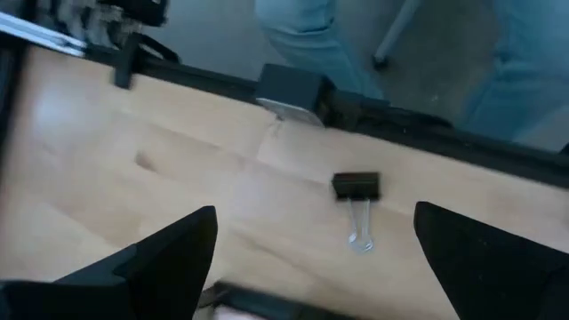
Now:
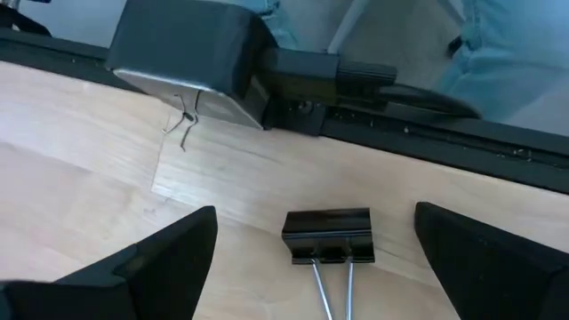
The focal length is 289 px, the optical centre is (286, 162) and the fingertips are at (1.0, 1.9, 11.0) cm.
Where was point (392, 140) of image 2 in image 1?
[395, 135]
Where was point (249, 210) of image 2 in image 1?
[311, 171]
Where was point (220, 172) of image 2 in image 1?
[297, 150]
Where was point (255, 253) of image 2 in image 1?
[314, 196]
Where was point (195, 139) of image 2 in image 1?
[282, 131]
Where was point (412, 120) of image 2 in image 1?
[407, 125]
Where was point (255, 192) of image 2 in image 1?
[316, 161]
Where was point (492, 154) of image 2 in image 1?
[453, 145]
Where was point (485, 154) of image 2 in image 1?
[448, 145]
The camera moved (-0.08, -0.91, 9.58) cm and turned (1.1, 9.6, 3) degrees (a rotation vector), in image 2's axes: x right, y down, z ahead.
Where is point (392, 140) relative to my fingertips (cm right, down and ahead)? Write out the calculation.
Same point in image 1: (395, 135)
Lens distortion: small
With the camera's turn undone = (395, 135) rotated by (-1.1, -9.6, -3) degrees = (341, 138)
Disparity in x = 341 - 392 = -51 px
Pixels from centre = 341 - 286 = 55 px
Depth = (focal length * move right - pixels from centre * move ahead) / disparity = (289 * (-0.08) - 55 * 9.58) / (-51) = (-23.12 - 526.9) / (-51) = -550.02 / (-51) = 10.8 cm
Right of the camera = (x - centre x) * depth / focal length = (392 - 286) * 10.8 / 289 = 4.0 cm
Down from the camera = (y - centre y) * depth / focal length = (140 - 162) * 10.8 / 289 = -0.8 cm
From the fingertips = (right, down, depth) - fingertips = (4.0, -0.8, 10.8) - (1.0, 1.9, 11.0) = (3.0, -2.7, -0.2) cm
Between the fingers? no
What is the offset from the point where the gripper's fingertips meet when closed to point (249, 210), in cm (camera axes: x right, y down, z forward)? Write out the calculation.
Same point in image 1: (311, 171)
Lens distortion: small
With the camera's turn undone = (311, 171) rotated by (-1.1, -9.6, -3) degrees = (263, 177)
Disparity in y = 177 - 210 = -33 px
Pixels from centre = 177 - 162 = 15 px
Depth = (focal length * move down - pixels from centre * move ahead) / disparity = (289 * (-0.91) - 15 * 9.58) / (-33) = (-262.99 - 143.7) / (-33) = -406.69 / (-33) = 12.3 cm
Right of the camera = (x - centre x) * depth / focal length = (249 - 286) * 12.3 / 289 = -1.6 cm
Down from the camera = (y - centre y) * depth / focal length = (210 - 162) * 12.3 / 289 = 2.0 cm
From the fingertips = (right, down, depth) - fingertips = (-1.6, 2.0, 12.3) - (1.0, 1.9, 11.0) = (-2.6, 0.1, 1.3) cm
Between the fingers? maybe
